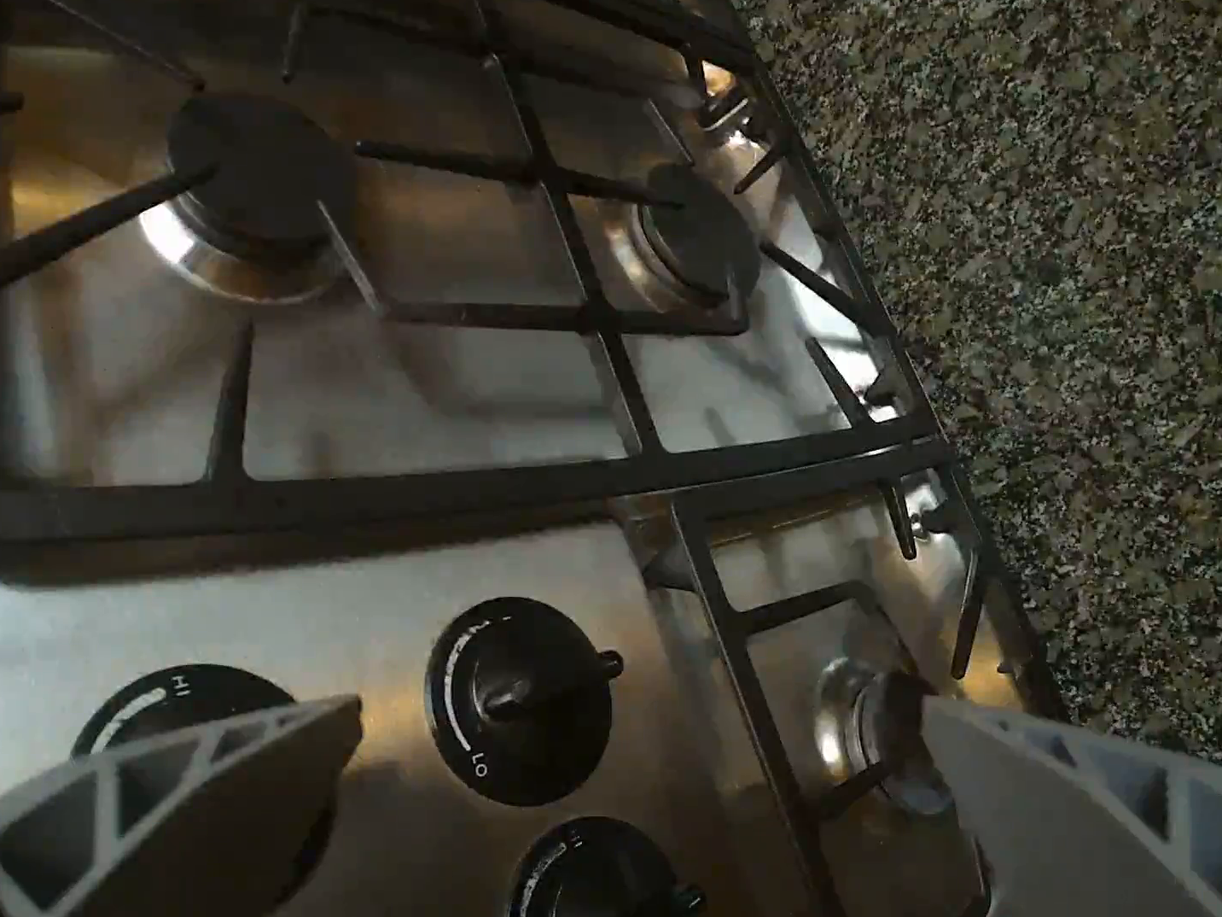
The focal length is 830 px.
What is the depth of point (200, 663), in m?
0.216
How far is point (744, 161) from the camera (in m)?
0.528
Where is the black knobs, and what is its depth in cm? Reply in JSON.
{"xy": [524, 697], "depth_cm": 25.9}
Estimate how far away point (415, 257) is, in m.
0.306
